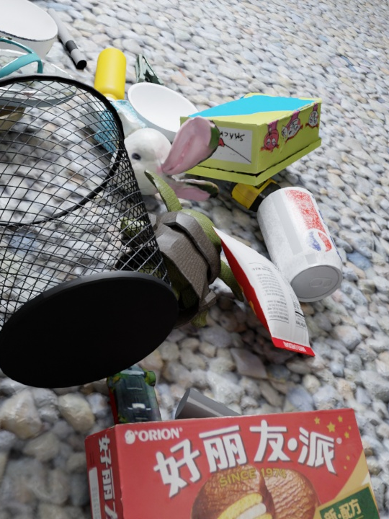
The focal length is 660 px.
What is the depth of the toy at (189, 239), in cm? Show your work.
Edge pixels: (159, 175), (196, 326)
Physical size ~ 16.2 cm
Size in pixels = sqrt((196 - 159)**2 + (326 - 175)**2) = 155 px
Distance from the camera = focal length * physical size / size in pixels = 660 * 16.2 / 155 = 69.0 cm
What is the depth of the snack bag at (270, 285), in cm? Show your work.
Edge pixels: (235, 239), (306, 355)
Physical size ~ 14.7 cm
Size in pixels = sqrt((306 - 235)**2 + (355 - 239)**2) = 136 px
Distance from the camera = focal length * physical size / size in pixels = 660 * 14.7 / 136 = 71.3 cm
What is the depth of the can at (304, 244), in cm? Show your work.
Edge pixels: (275, 190), (324, 298)
Physical size ~ 14.6 cm
Size in pixels = sqrt((324 - 275)**2 + (298 - 190)**2) = 119 px
Distance from the camera = focal length * physical size / size in pixels = 660 * 14.6 / 119 = 81.0 cm
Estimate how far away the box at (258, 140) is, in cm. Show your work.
Edge pixels: (180, 121), (320, 121)
Physical size ~ 19.3 cm
Size in pixels = 320 - 180 = 140 px
Distance from the camera = focal length * physical size / size in pixels = 660 * 19.3 / 140 = 91.0 cm
